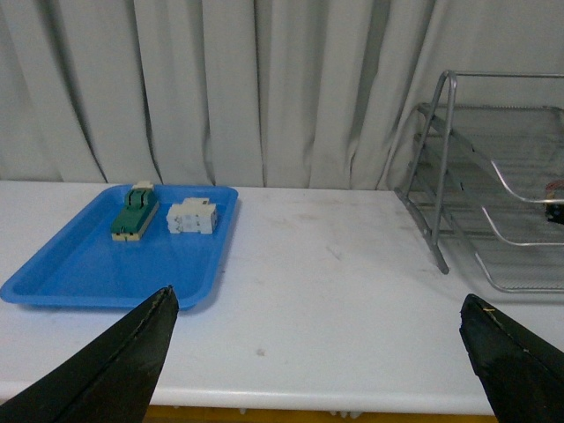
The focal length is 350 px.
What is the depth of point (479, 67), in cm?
60.6
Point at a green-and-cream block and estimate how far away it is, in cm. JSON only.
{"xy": [135, 212], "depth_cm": 60.8}
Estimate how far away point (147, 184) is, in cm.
68.5
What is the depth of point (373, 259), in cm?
55.4
